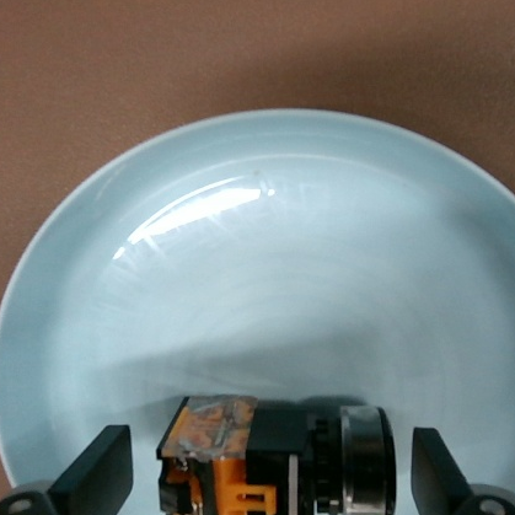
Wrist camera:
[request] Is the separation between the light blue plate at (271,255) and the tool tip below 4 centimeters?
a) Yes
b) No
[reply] b) No
